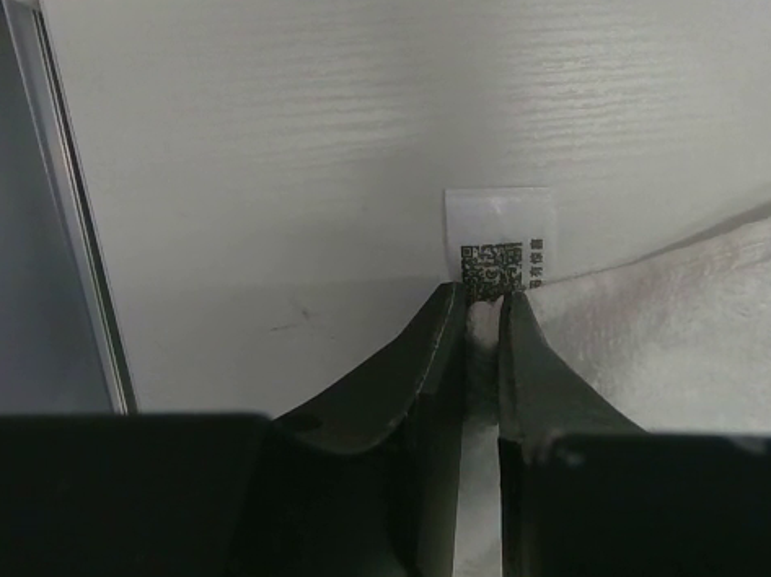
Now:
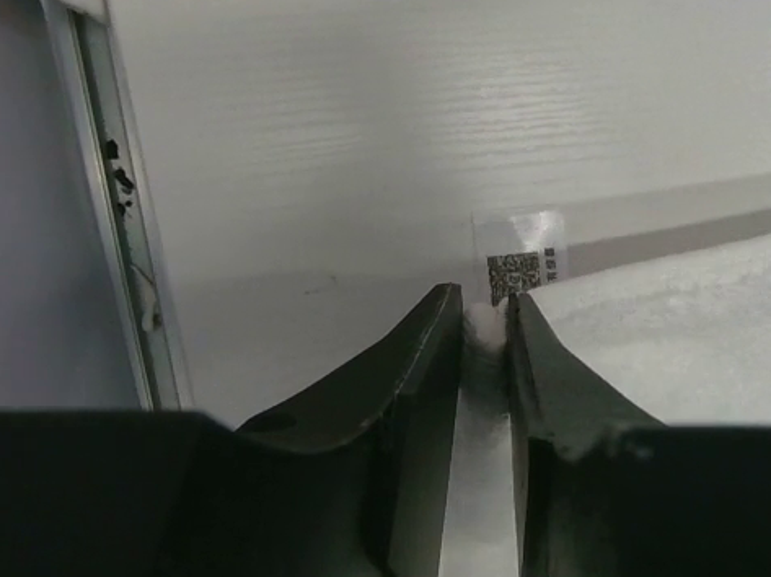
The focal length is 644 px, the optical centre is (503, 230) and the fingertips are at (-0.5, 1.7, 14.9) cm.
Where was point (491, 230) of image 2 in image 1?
[467, 215]
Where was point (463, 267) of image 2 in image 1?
[434, 260]
